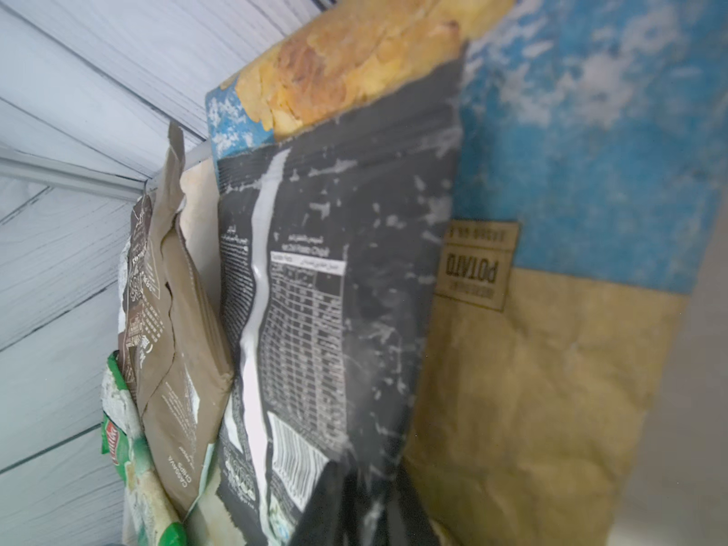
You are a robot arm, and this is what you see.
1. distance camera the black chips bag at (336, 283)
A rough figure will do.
About 9 centimetres
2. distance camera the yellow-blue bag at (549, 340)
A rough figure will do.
About 7 centimetres
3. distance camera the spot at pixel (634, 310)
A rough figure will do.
About 6 centimetres
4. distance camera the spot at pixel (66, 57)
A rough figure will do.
About 22 centimetres
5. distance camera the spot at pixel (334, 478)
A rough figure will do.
About 8 centimetres
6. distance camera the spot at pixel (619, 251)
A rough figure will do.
About 6 centimetres
